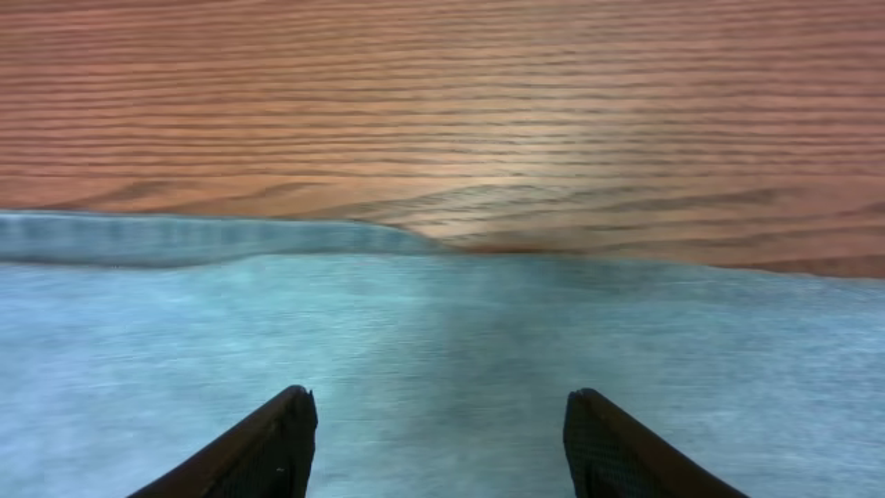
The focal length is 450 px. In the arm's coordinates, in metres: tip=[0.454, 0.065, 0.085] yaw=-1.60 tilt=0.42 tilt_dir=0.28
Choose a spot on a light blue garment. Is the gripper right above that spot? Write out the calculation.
Light blue garment: pixel (440, 343)
Where the gripper would land: (470, 325)
Gap right in the image ≈ -0.012 m
Gap up in the image ≈ -0.008 m
Image right, in the arm's axes = (cos(yaw), sin(yaw)) = (cos(-1.60), sin(-1.60)) = (-0.029, -1.000)
Image up, in the arm's axes = (-sin(yaw), cos(yaw)) = (1.000, -0.029)
Move = gap right × image right + gap up × image up = -0.012 × (-0.029, -1.000) + (-0.008) × (1.000, -0.029) = (-0.008, 0.012) m
New position = tip + move = (0.454, 0.065) + (-0.008, 0.012) = (0.446, 0.077) m
Distance to move = √((-0.008)² + 0.012²) = 0.014 m
Lined up (within 0.02 m)? 0.014 < 0.02, so yes
